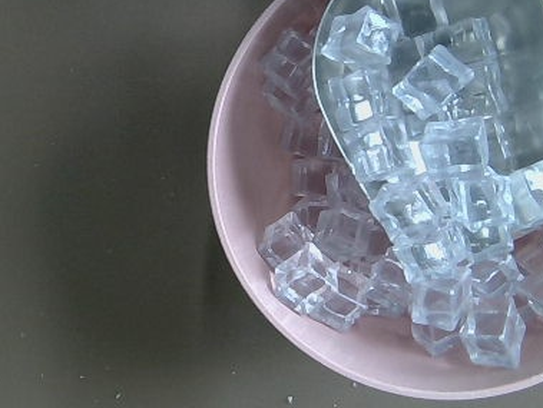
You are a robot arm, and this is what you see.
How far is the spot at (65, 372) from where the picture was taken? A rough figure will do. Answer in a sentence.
The camera is separated from the spot at (65, 372) by 0.38 metres.
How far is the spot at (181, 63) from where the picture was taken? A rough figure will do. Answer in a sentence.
The camera is separated from the spot at (181, 63) by 0.38 metres.
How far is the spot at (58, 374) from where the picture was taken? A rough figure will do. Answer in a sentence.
The camera is separated from the spot at (58, 374) by 0.38 metres.
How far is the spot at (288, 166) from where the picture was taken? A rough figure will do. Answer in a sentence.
The camera is separated from the spot at (288, 166) by 0.36 metres.
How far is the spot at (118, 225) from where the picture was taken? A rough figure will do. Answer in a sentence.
The camera is separated from the spot at (118, 225) by 0.38 metres.
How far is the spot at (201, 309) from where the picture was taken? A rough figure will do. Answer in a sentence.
The camera is separated from the spot at (201, 309) by 0.38 metres.
